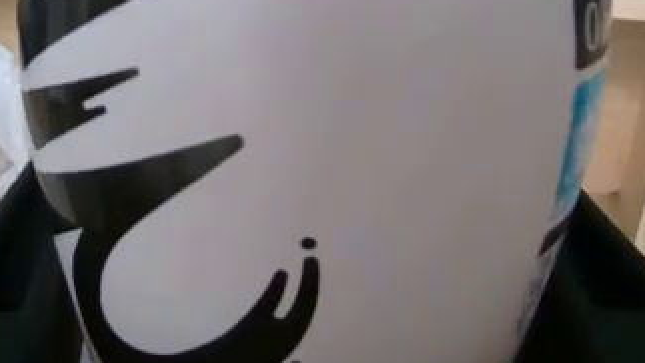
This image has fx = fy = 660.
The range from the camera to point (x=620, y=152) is 49.1 centimetres.
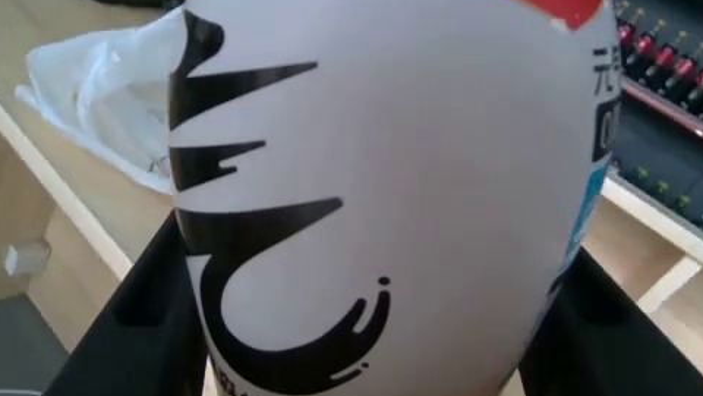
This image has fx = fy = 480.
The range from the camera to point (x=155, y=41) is 47.1 centimetres.
